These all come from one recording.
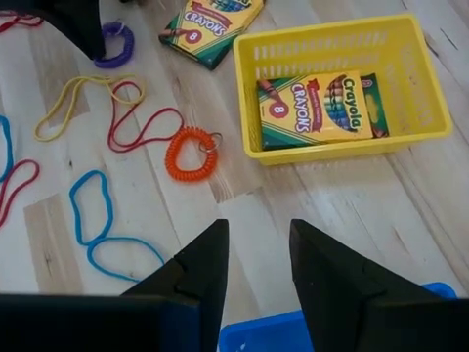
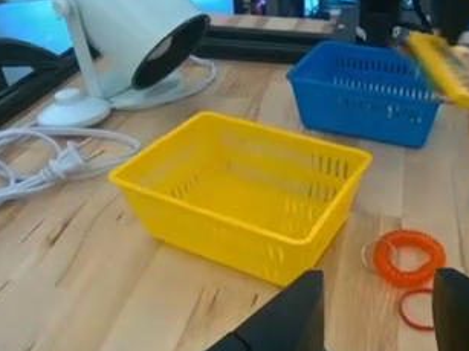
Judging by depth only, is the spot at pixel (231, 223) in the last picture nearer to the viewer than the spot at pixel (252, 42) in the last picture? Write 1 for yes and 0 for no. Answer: 1
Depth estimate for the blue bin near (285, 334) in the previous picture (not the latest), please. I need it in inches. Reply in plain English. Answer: Looking through the camera, the blue bin near (285, 334) in the previous picture (not the latest) is about 9.8 inches away.
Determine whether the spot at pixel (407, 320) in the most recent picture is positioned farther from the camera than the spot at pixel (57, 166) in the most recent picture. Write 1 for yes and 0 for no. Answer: 0
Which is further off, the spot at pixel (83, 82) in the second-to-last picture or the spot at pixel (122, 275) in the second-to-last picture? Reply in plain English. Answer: Of the spot at pixel (83, 82) in the second-to-last picture and the spot at pixel (122, 275) in the second-to-last picture, the more remote from the camera is the spot at pixel (83, 82) in the second-to-last picture.
